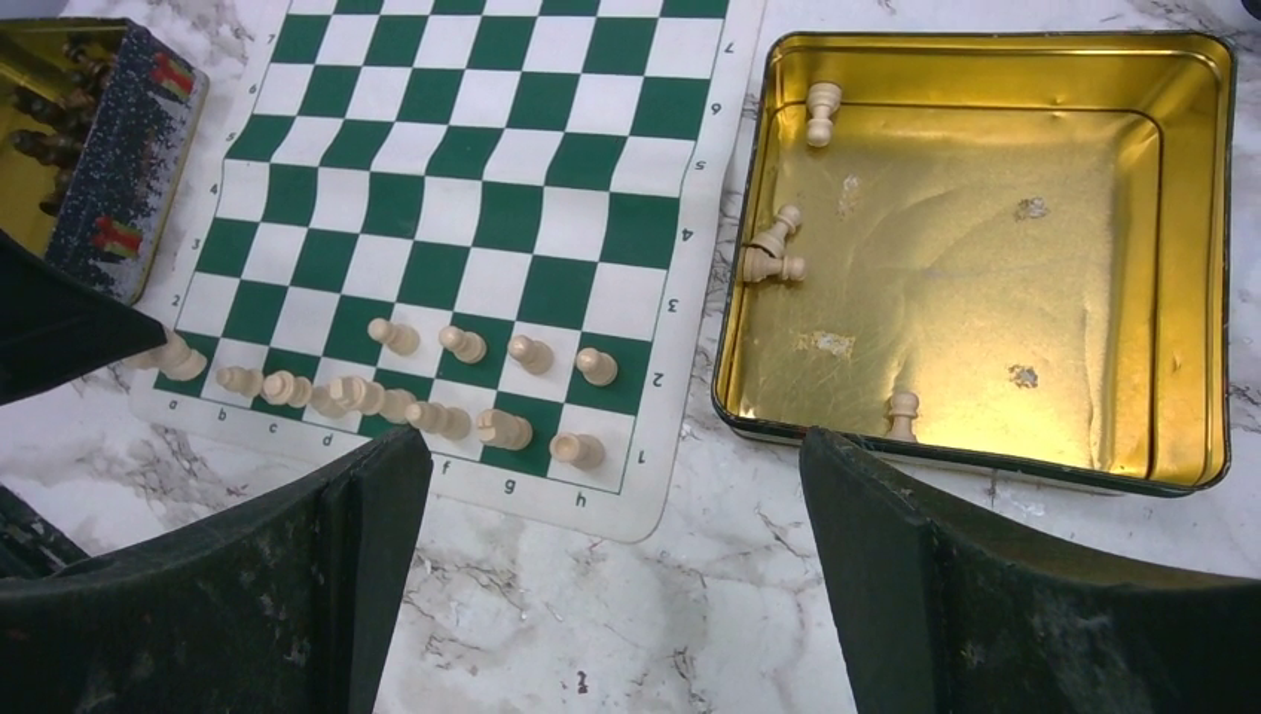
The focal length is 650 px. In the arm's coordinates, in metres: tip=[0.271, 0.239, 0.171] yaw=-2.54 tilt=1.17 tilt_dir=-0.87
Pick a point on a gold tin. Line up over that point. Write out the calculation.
Gold tin: at (1190, 223)
Where the gripper would land: (704, 496)
Gap right in the image: about 0.196 m
Gap up in the image: about 0.093 m
Image right, in the arm's axes = (cos(yaw), sin(yaw)) = (cos(-2.54), sin(-2.54)) = (-0.824, -0.566)
Image up, in the arm's axes = (-sin(yaw), cos(yaw)) = (0.566, -0.824)
Move = gap right * image right + gap up * image up = 0.196 * (-0.824, -0.566) + 0.093 * (0.566, -0.824) = (-0.109, -0.188) m
New position = tip + move = (0.271, 0.239) + (-0.109, -0.188) = (0.162, 0.051) m
Length of the move = sqrt((-0.109)^2 + (-0.188)^2) = 0.217 m
Lined up already (within 0.02 m)? 0.217 >= 0.02, so no
